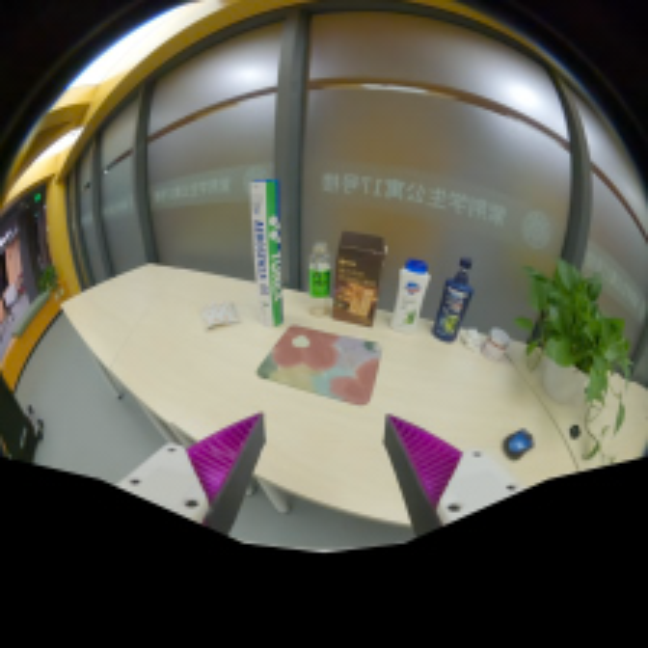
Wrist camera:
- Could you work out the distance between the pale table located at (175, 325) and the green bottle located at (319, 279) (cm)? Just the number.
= 46.4
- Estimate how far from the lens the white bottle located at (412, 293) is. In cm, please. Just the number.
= 62.1
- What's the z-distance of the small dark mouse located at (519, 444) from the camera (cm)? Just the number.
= 33.9
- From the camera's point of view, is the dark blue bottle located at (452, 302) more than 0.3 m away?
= yes
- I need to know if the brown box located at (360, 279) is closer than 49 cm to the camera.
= no
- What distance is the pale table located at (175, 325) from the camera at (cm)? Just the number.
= 68.3
